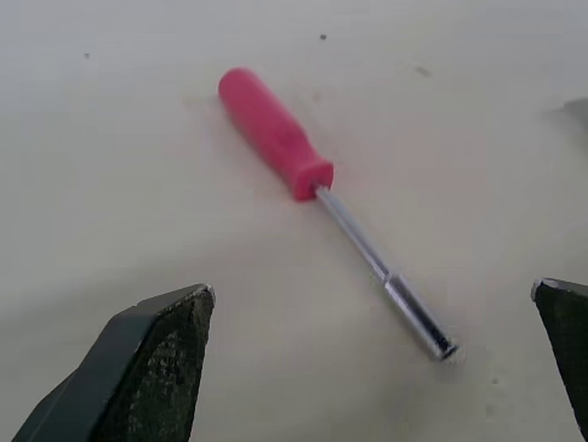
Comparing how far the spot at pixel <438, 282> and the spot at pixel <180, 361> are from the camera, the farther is the spot at pixel <438, 282>.
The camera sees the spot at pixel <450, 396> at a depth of 0.128m.
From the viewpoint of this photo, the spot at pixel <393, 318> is 0.149m away.
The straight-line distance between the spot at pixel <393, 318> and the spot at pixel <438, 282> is 0.022m.
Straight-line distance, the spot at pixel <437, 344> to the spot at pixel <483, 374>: 0.015m.
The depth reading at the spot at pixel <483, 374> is 0.132m.
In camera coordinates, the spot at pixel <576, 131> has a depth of 0.239m.
